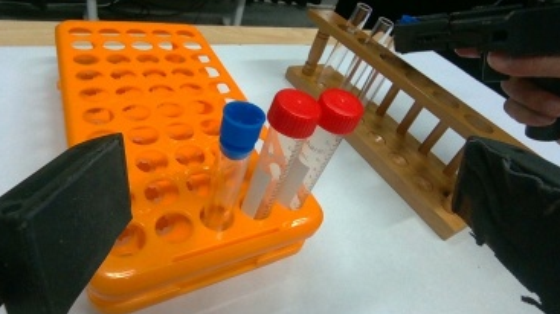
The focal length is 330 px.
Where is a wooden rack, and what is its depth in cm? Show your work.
Position in the image: (400, 154)
Opposite edges: (361, 155), (421, 73)
Span in pixels = √((421 − 361)² + (155 − 73)²) = 102 px
Physical span ≈ 8.9 cm
Distance = focal length × physical span / span in pixels = 330 × 8.9 / 102 = 28.8 cm
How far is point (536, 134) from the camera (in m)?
0.260
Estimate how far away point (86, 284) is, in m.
0.070
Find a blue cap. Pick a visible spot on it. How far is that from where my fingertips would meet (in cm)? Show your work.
Where the fingertips would meet: pixel (287, 156), depth ≈ 11.4 cm
Blue cap: pixel (244, 116), depth ≈ 12.8 cm
Ahead = object depth − fingertip depth = 12.8 − 11.4 = 1.4 cm
Right of the fingertips ≈ -1.5 cm
Down from the fingertips ≈ -1.4 cm
Distance = √(ahead² + right² + down²) = √(1.4² + (-1.5)² + (-1.4)²) = 2.5 cm
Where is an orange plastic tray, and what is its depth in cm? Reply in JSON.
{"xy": [148, 86], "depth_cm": 24.0}
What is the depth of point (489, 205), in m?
0.075
